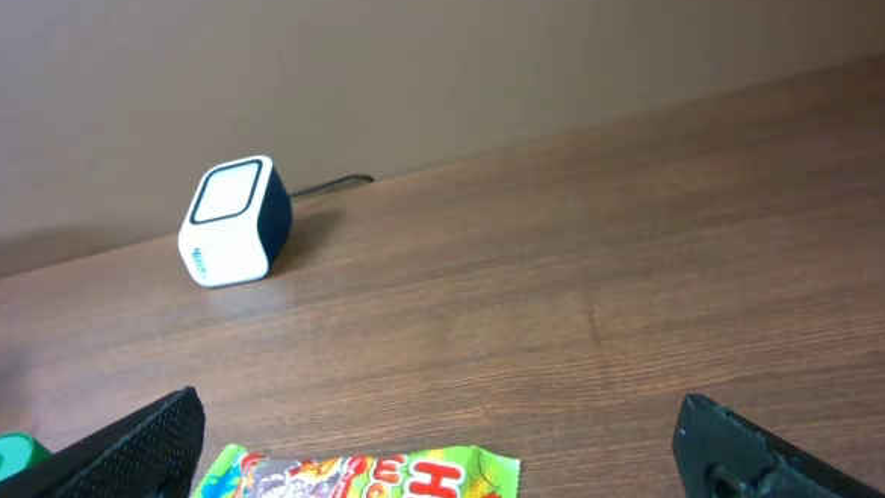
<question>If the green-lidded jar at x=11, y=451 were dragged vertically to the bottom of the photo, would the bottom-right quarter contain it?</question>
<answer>No</answer>
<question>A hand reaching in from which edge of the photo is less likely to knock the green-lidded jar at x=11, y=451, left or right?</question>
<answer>Right</answer>
